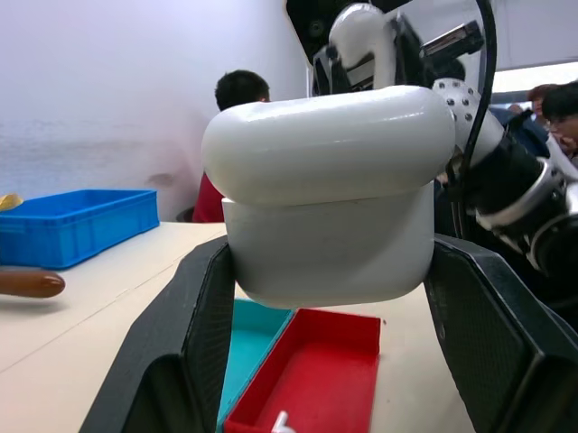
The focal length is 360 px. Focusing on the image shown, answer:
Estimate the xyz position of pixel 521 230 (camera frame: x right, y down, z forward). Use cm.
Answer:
(17.8, 0.9, 26.9)

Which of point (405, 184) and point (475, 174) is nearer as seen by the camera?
point (405, 184)

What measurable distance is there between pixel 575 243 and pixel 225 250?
0.278 meters

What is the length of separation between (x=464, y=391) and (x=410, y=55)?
0.158m

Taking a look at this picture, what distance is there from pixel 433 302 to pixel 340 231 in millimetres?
30

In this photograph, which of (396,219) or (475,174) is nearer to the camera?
(396,219)

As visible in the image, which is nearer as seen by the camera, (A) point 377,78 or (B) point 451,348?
(B) point 451,348

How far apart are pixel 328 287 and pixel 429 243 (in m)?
0.027

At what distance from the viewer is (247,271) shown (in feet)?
0.295

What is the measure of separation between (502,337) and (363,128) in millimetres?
46

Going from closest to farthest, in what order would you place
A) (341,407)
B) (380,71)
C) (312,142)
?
1. (312,142)
2. (380,71)
3. (341,407)

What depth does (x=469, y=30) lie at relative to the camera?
19.8 centimetres

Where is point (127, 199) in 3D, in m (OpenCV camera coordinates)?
(-0.320, -0.037, 0.707)

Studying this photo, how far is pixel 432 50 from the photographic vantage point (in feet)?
0.681

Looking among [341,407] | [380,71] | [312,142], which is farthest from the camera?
[341,407]

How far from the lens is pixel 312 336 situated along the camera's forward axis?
331 mm

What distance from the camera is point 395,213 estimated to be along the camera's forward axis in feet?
0.270

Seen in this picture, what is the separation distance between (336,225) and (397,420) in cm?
21.9

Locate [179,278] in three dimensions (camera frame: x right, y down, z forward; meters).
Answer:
(-0.023, 0.013, 0.075)

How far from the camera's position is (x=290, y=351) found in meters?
0.306

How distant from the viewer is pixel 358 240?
8.5cm

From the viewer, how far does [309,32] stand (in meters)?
0.211

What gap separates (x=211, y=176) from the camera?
80 mm
